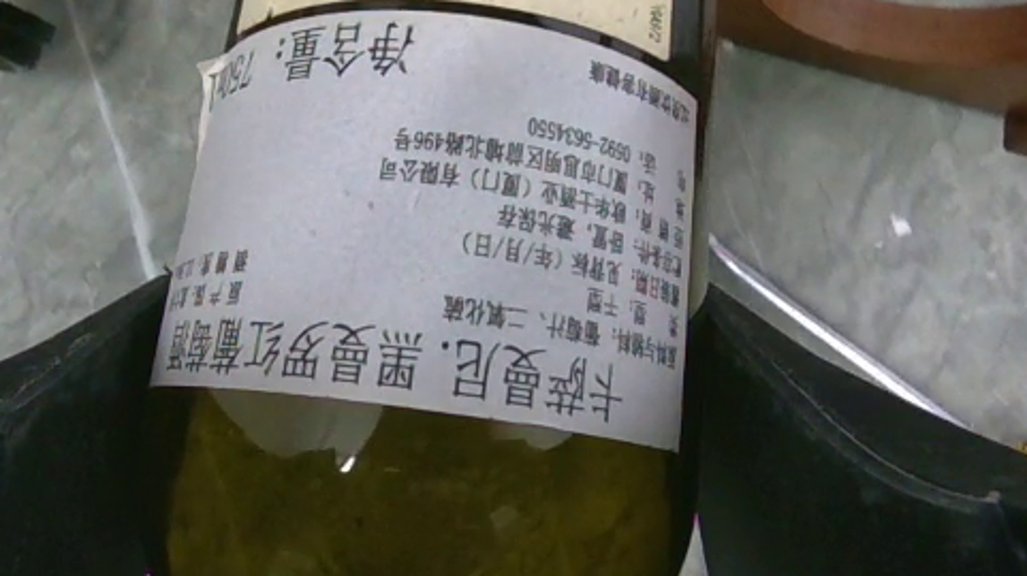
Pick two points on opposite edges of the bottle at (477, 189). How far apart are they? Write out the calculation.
True size ≈ 6.2 cm
Opposite edges: (195, 178), (692, 198)
Size in pixels = √((692 - 195)² + (198 - 178)²) = 497 px
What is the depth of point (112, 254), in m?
0.212
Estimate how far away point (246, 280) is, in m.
0.103
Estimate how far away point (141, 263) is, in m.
0.212
